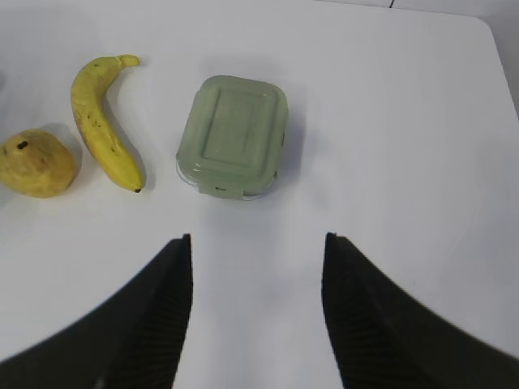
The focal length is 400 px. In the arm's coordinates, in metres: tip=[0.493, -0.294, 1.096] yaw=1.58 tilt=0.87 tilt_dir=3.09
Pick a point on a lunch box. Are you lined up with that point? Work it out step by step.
Lunch box: at (233, 134)
Going straight down, the gripper lands at: (229, 335)
Error right in the picture ≈ -0.001 m
Error up in the picture ≈ 0.193 m
Picture right, in the arm's axes = (cos(yaw), sin(yaw)) = (cos(1.58), sin(1.58)) = (-0.009, 1.000)
Picture up, in the arm's axes = (-sin(yaw), cos(yaw)) = (-1.000, -0.009)
Move = error right × picture right + error up × picture up = -0.001 × (-0.009, 1.000) + 0.193 × (-1.000, -0.009) = (-0.193, -0.003) m
Target = tip + move = (0.493, -0.294) + (-0.193, -0.003) = (0.300, -0.297) m
Distance to move = √((-0.193)² + (-0.003)²) = 0.193 m
Lined up (within 0.02 m)? 0.193 ≥ 0.02, so no
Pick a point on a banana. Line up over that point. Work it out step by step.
Banana: at (105, 119)
Going straight down, the gripper lands at: (229, 335)
Error right in the picture ≈ -0.142 m
Error up in the picture ≈ 0.223 m
Picture right, in the arm's axes = (cos(yaw), sin(yaw)) = (cos(1.58), sin(1.58)) = (-0.009, 1.000)
Picture up, in the arm's axes = (-sin(yaw), cos(yaw)) = (-1.000, -0.009)
Move = error right × picture right + error up × picture up = -0.142 × (-0.009, 1.000) + 0.223 × (-1.000, -0.009) = (-0.222, -0.144) m
Target = tip + move = (0.493, -0.294) + (-0.222, -0.144) = (0.271, -0.438) m
Distance to move = √((-0.222)² + (-0.144)²) = 0.265 m
Already lined up (within 0.02 m)? 0.265 ≥ 0.02, so no
